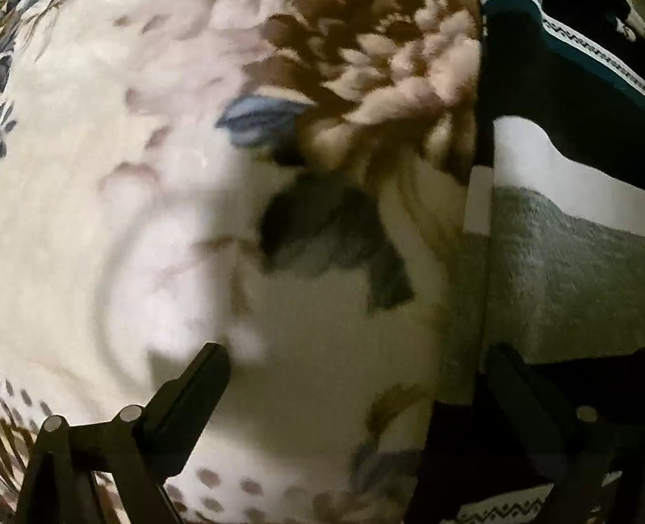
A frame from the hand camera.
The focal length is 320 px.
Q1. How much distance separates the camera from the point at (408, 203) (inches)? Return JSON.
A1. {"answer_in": 4.5}

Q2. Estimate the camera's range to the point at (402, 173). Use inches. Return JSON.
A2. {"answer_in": 4.6}

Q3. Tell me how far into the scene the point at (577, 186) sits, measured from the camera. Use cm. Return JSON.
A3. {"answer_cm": 11.0}

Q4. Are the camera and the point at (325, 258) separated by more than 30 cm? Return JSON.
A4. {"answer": false}

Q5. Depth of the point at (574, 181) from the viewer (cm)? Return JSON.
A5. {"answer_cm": 11.0}

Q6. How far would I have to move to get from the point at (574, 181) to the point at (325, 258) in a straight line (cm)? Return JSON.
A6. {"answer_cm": 11.9}

